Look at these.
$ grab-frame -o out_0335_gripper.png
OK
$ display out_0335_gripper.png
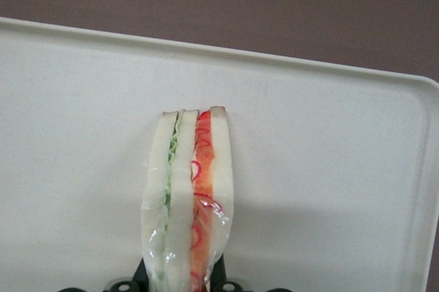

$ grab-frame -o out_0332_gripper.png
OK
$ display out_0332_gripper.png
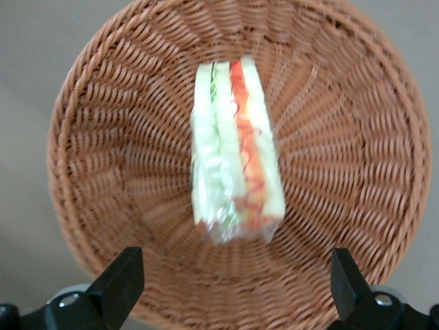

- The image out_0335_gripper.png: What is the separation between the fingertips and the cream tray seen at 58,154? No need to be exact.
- 125 mm.
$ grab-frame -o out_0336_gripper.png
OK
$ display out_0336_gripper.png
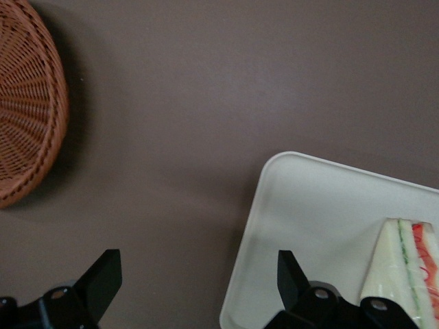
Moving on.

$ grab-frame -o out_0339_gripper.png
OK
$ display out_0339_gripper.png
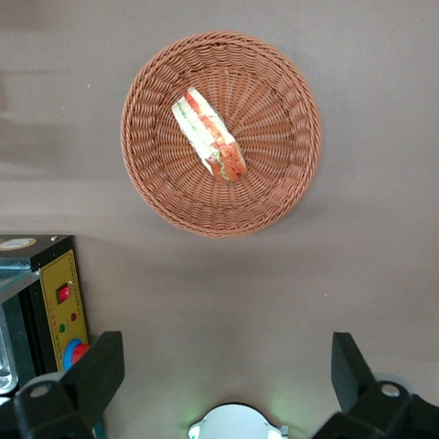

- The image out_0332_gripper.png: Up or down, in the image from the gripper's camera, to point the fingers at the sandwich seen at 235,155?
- Up.
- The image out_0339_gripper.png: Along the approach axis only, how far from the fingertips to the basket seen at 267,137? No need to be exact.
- 413 mm.
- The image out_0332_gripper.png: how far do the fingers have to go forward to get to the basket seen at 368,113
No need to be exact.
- 120 mm.
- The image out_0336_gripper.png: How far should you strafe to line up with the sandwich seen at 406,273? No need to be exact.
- 200 mm right.
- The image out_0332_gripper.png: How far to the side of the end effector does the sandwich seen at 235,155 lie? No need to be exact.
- 4 mm left.
